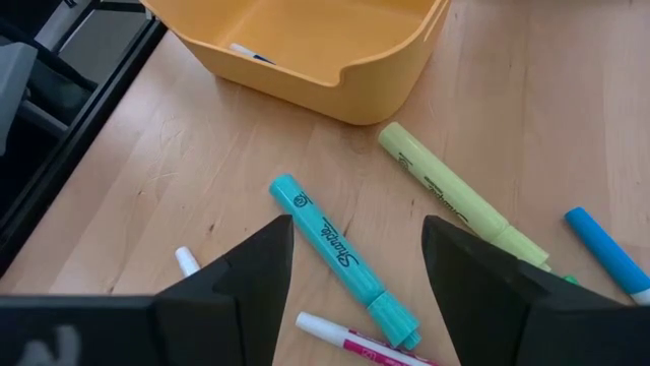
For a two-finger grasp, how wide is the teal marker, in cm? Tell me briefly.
I'd estimate 1.7 centimeters.
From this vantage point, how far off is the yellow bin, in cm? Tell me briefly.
27.2 centimeters or so.
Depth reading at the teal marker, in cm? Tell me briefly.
Looks like 16.6 centimeters.
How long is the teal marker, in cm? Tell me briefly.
Probably 12.3 centimeters.
